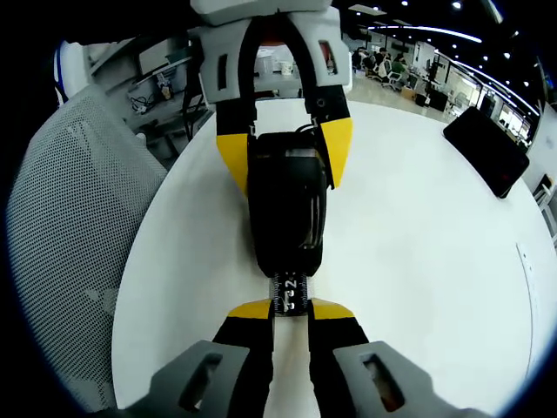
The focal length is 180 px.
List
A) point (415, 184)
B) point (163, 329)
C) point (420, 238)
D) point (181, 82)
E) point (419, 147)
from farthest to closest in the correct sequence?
point (181, 82) > point (419, 147) > point (415, 184) > point (420, 238) > point (163, 329)

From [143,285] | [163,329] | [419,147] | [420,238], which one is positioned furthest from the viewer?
[419,147]

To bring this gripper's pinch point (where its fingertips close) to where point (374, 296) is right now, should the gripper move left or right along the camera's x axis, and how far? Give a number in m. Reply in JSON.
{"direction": "right", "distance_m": 0.066}

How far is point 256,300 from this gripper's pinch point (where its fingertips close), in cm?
2.6

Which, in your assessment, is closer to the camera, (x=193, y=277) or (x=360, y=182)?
(x=193, y=277)

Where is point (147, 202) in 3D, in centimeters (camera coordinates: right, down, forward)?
(-18.8, -1.6, 20.1)

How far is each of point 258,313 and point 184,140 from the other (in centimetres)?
144.1

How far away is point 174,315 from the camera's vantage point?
11.4cm

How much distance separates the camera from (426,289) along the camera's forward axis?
118 millimetres

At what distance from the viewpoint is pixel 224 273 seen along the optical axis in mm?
139

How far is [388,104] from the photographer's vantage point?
2459mm

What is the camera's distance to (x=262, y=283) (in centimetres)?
13.4

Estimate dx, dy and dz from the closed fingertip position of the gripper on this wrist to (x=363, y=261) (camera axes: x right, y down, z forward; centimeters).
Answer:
(6.1, -2.2, 1.6)

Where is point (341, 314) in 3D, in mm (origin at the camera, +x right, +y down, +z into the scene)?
(29, 52, 83)

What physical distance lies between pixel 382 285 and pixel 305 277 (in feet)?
0.217

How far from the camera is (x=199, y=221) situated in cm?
17.2

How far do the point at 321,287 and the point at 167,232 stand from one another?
15.9 cm

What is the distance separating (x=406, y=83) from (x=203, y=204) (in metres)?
5.175

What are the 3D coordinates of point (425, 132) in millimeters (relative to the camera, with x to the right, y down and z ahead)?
(326, -190, 307)

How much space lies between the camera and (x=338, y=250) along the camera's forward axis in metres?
0.149

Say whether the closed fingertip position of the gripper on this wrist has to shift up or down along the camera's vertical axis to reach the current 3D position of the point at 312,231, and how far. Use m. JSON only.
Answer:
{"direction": "up", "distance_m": 0.052}

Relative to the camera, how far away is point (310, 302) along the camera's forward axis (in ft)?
0.337

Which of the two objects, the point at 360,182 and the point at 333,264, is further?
the point at 360,182

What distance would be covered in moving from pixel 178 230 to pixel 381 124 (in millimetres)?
389

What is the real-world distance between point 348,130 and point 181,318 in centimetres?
18.5

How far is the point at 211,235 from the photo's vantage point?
0.162m
